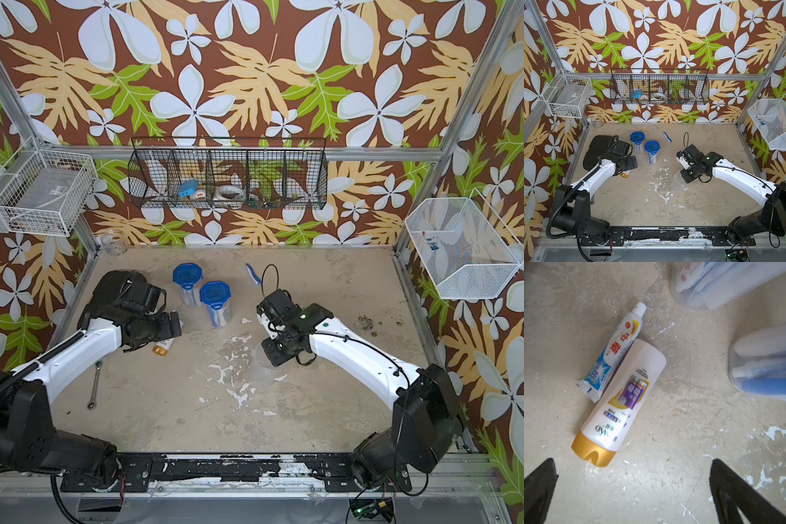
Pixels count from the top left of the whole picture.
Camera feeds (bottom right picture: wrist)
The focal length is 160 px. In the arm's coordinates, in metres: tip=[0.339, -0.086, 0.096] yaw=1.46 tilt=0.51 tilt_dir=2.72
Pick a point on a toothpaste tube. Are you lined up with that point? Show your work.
Toothpaste tube: at (615, 349)
Going straight down, the gripper lands at: (621, 434)
Gap right in the picture ~ -0.006 m
Gap up in the picture ~ 0.077 m
Picture right, in the arm's axes = (cos(yaw), sin(yaw)) = (cos(1.46), sin(1.46)) = (0.111, 0.994)
Picture up, in the arm's axes = (-sin(yaw), cos(yaw)) = (-0.994, 0.111)
Move = gap right * picture right + gap up * picture up = -0.006 * (0.111, 0.994) + 0.077 * (-0.994, 0.111) = (-0.077, 0.003) m
New position = tip + move = (0.339, -0.086) + (-0.077, 0.003) = (0.262, -0.083) m
Length of the move = sqrt((-0.077)**2 + 0.003**2) = 0.077 m
Lined up (within 0.02 m)? 0.077 >= 0.02, so no
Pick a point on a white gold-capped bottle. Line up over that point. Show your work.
White gold-capped bottle: at (623, 399)
Going straight down, the gripper lands at: (621, 434)
Gap right in the picture ~ 0.001 m
Gap up in the picture ~ 0.032 m
Picture right, in the arm's axes = (cos(yaw), sin(yaw)) = (cos(1.46), sin(1.46)) = (0.111, 0.994)
Picture up, in the arm's axes = (-sin(yaw), cos(yaw)) = (-0.994, 0.111)
Move = gap right * picture right + gap up * picture up = 0.001 * (0.111, 0.994) + 0.032 * (-0.994, 0.111) = (-0.032, 0.005) m
New position = tip + move = (0.339, -0.086) + (-0.032, 0.005) = (0.307, -0.081) m
Length of the move = sqrt((-0.032)**2 + 0.005**2) = 0.032 m
Lined up already (within 0.02 m)? 0.032 >= 0.02, so no
